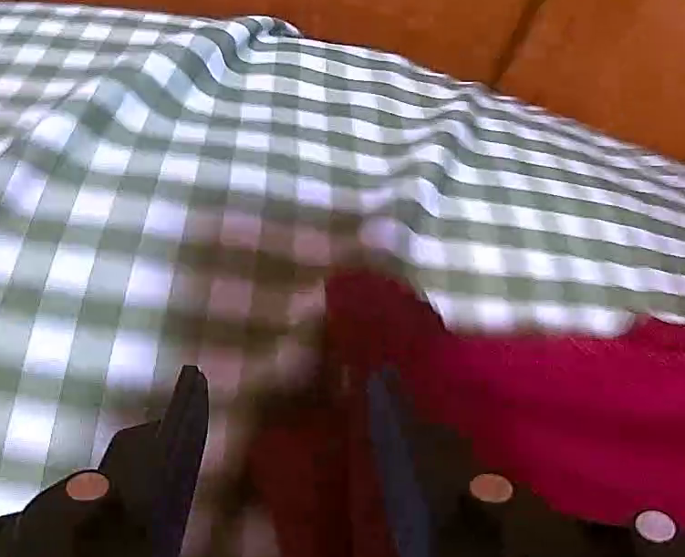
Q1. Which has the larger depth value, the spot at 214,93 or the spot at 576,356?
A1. The spot at 214,93, by depth.

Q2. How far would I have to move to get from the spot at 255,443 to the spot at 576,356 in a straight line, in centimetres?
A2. approx 13.0 cm

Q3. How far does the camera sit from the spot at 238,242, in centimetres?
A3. It's roughly 20.7 cm from the lens.

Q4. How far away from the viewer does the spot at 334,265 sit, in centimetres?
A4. Maybe 21.4 cm.

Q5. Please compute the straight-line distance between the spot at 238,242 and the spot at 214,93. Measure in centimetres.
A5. 10.0 cm

